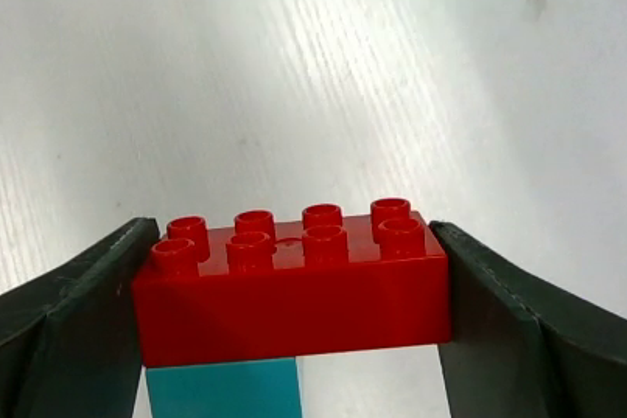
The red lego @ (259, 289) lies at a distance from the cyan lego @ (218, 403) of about 0.028 meters.
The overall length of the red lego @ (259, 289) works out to 0.062 meters.
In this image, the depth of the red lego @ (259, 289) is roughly 0.121 meters.
